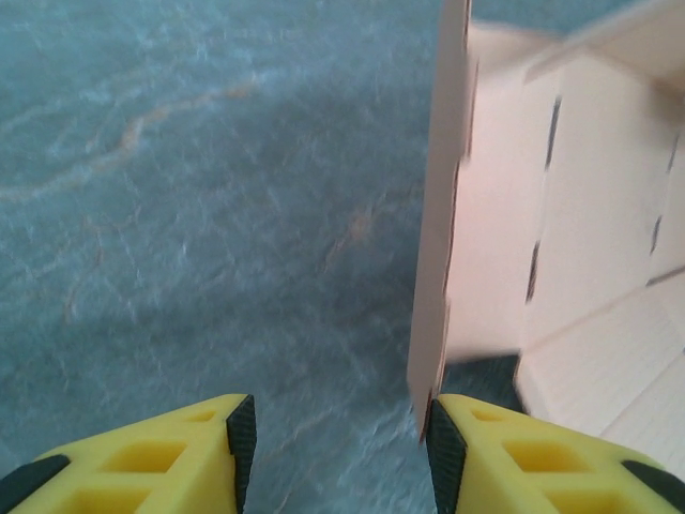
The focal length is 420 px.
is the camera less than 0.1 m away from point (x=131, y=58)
no
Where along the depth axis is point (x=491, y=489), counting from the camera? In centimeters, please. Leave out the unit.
6.0
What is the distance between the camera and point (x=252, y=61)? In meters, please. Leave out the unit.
0.238
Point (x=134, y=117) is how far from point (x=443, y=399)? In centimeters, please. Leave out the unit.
18.8
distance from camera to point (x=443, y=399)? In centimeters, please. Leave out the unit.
8.6
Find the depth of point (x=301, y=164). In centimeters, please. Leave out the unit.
21.3
